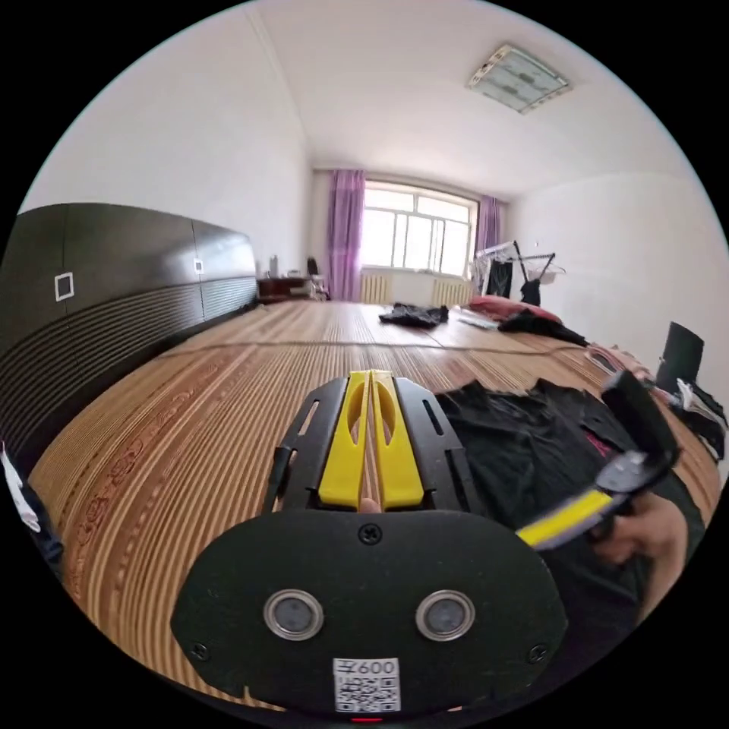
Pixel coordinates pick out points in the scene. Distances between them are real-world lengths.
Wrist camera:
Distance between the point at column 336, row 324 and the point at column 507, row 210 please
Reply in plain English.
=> It's about 687 cm.
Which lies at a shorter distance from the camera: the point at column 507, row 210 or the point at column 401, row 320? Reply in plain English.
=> The point at column 401, row 320 is closer.
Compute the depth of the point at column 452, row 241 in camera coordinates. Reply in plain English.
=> Depth: 511 cm.
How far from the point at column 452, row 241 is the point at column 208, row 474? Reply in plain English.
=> Best guess: 671 cm.
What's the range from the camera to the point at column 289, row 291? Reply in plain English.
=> About 247 cm from the camera.
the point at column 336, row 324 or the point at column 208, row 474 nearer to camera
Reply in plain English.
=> It looks like the point at column 208, row 474 is nearer.
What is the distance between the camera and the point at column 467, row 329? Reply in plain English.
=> Estimated at 132 cm.
